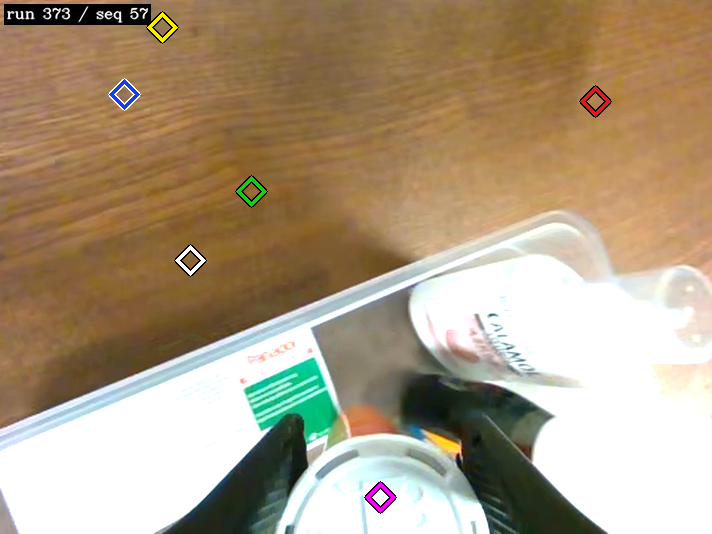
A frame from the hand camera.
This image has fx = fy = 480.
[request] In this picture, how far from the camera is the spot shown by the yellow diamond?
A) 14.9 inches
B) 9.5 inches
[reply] B) 9.5 inches
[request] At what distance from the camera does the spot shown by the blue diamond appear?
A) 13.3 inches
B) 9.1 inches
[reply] B) 9.1 inches
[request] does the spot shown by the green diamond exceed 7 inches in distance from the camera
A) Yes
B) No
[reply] A) Yes
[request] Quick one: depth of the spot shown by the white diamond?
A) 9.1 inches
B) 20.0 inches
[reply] A) 9.1 inches
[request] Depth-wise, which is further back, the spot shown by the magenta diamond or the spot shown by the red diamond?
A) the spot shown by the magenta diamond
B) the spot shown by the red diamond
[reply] B) the spot shown by the red diamond
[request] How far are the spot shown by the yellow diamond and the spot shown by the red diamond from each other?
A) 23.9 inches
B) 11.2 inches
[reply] B) 11.2 inches
